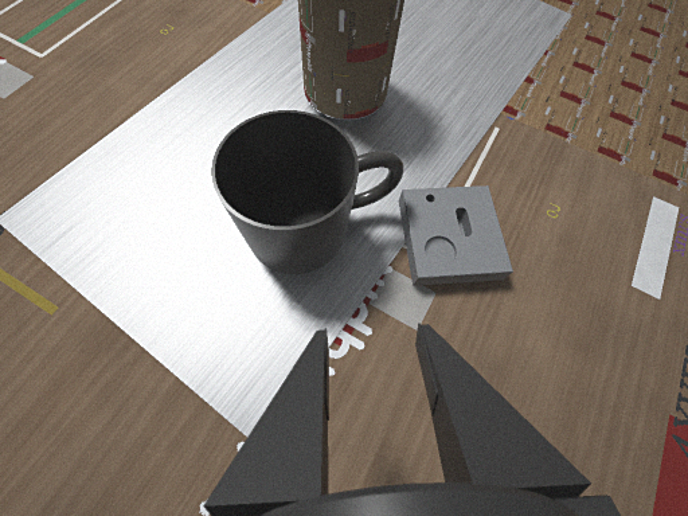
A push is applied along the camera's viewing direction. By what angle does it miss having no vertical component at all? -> approx. 66 deg
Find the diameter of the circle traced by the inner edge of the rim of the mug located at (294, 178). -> approx. 7.7 centimeters
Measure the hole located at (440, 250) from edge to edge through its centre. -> approx. 2.2 centimeters
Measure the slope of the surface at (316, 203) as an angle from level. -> approx. 0 deg
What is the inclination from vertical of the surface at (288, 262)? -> approx. 4 deg
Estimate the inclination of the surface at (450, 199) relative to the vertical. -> approx. 90 deg
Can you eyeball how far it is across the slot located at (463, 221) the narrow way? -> approx. 0.9 centimeters
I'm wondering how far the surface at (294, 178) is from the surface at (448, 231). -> approx. 11.8 centimeters
